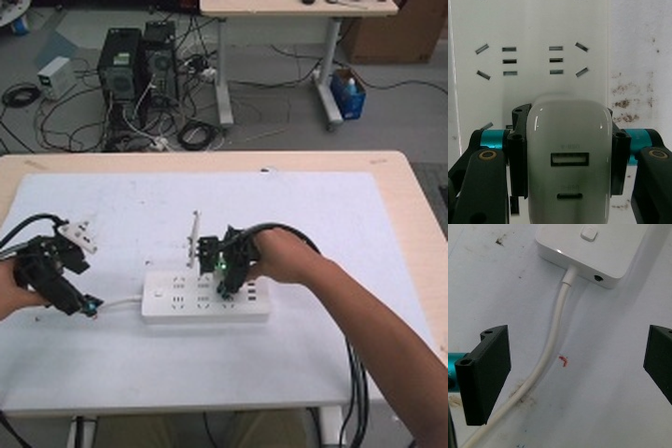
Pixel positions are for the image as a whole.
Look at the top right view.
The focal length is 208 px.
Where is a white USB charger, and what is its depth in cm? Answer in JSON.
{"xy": [569, 162], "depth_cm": 7.6}
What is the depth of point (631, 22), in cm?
14.2
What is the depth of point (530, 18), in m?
0.109
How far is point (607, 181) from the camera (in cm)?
7.8
